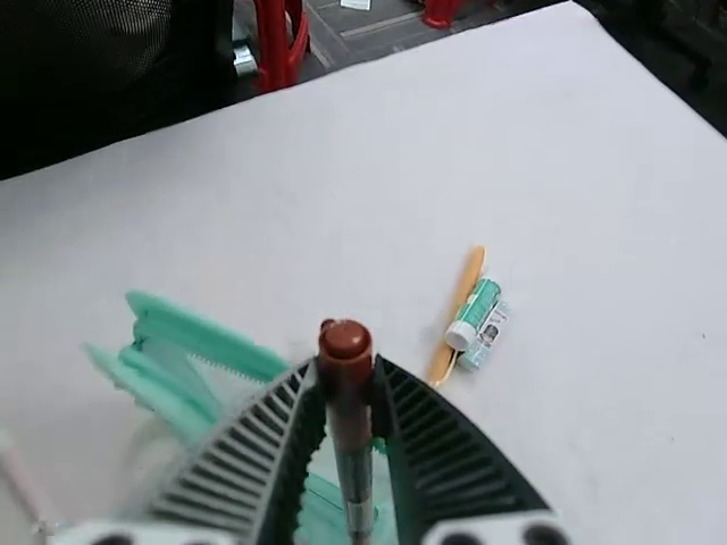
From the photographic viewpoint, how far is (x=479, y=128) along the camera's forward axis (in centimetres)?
50.2

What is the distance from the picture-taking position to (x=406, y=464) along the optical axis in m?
0.098

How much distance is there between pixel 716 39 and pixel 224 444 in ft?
7.129

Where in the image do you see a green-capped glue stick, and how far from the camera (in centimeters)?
(474,312), 38.2 centimeters

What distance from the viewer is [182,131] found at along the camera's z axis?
45.6 cm

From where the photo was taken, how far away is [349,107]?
1.625 feet

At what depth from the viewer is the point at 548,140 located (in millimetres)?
505

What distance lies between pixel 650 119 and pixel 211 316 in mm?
479

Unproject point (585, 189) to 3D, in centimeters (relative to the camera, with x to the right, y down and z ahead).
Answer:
(20.6, -8.0, 48.1)

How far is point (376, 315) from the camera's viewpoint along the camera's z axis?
1.294 ft

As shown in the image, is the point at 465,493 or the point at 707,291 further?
the point at 707,291

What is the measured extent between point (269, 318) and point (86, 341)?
12.5 cm

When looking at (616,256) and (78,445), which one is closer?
(78,445)

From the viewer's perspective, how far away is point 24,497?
0.309 meters

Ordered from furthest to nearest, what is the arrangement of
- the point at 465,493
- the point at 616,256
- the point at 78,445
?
the point at 616,256, the point at 78,445, the point at 465,493

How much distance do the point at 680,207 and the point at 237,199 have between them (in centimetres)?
40.7

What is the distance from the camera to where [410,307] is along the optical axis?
40.1cm

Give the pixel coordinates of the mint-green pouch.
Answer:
[172,353]

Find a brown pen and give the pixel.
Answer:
(343,344)

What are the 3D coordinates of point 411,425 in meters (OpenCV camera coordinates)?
(0.010, 0.031, 0.106)
